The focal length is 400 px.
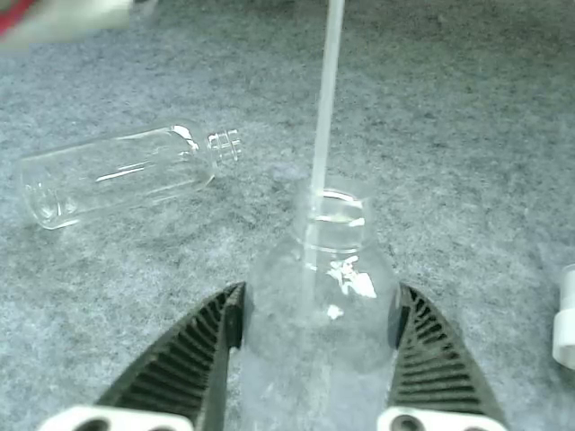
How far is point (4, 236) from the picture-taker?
0.733 ft

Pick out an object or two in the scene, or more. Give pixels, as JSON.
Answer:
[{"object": "small clear round bottle", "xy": [323, 260]}]

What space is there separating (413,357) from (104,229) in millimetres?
187

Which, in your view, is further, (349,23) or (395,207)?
(349,23)

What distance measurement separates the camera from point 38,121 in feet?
0.927

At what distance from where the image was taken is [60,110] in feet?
0.946

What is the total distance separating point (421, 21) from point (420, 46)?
37 mm

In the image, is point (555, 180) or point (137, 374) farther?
point (555, 180)

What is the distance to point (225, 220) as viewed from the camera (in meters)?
0.221

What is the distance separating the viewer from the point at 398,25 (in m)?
0.329

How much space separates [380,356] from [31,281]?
18.4cm

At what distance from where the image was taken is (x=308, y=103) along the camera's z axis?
0.909 ft

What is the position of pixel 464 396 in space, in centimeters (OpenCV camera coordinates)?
(3.3, 3.5, 8.0)

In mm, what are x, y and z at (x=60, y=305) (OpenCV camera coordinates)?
(-114, 43, 196)

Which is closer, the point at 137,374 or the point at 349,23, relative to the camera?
the point at 137,374

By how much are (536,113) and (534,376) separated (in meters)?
0.169

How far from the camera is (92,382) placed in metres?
0.173

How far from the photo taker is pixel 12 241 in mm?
221
